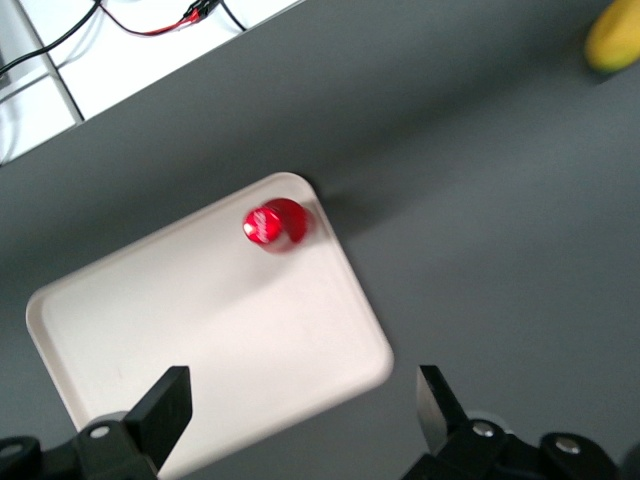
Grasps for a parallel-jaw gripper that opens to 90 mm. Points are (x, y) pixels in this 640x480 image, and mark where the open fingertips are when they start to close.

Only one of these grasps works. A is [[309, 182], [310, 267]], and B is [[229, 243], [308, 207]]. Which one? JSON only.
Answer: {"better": "B", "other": "misses"}

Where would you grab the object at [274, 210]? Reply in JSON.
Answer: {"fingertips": [[260, 197], [286, 252]]}

